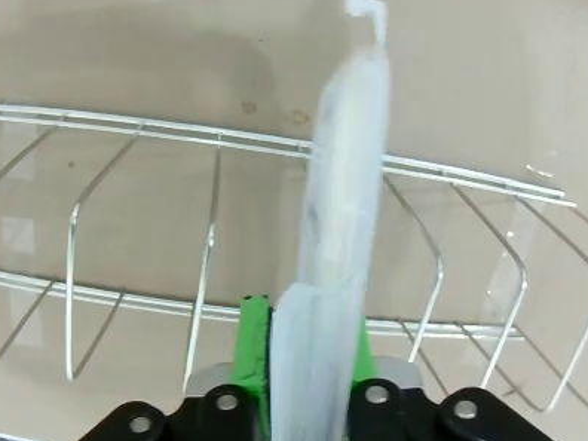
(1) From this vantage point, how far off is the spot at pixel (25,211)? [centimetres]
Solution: From the lens, the spot at pixel (25,211) is about 24.8 centimetres away.
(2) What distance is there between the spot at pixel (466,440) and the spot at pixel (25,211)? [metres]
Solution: Measured point to point, the spot at pixel (466,440) and the spot at pixel (25,211) are 0.233 metres apart.
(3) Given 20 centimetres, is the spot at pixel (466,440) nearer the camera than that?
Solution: Yes
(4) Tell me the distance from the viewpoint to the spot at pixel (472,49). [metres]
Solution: From where the picture was taken, the spot at pixel (472,49) is about 0.243 metres away.
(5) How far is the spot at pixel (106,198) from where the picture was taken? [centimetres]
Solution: From the lens, the spot at pixel (106,198) is about 25.0 centimetres away.
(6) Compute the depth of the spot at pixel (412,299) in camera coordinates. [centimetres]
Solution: Seen from the camera, the spot at pixel (412,299) lies at a depth of 28.9 centimetres.
